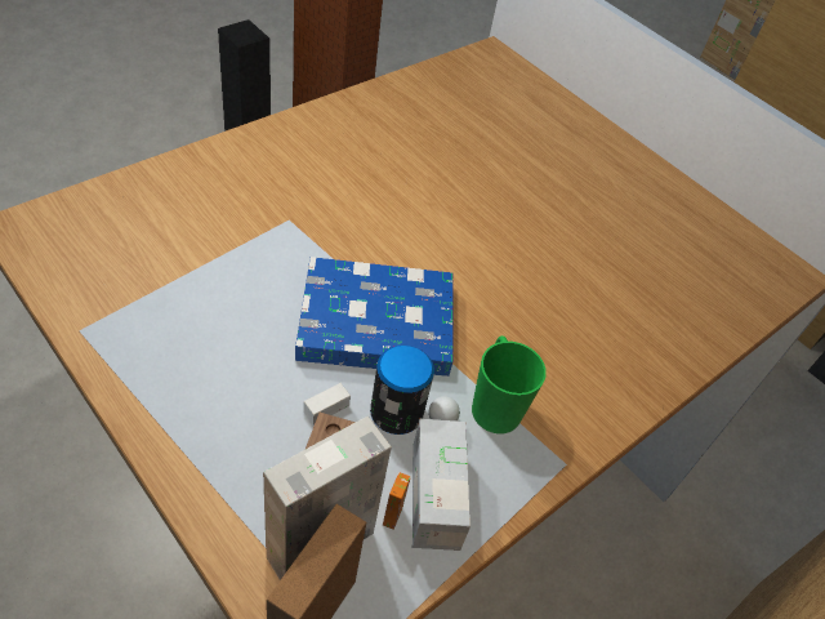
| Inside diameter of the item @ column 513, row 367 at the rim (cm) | 8 |
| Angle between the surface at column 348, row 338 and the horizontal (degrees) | 0 |
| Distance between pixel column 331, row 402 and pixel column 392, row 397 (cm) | 10 |
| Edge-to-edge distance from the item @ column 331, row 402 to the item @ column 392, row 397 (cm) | 3 |
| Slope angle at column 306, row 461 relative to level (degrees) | 0 |
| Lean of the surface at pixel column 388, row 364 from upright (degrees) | 89 |
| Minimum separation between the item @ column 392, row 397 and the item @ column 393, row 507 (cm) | 10 |
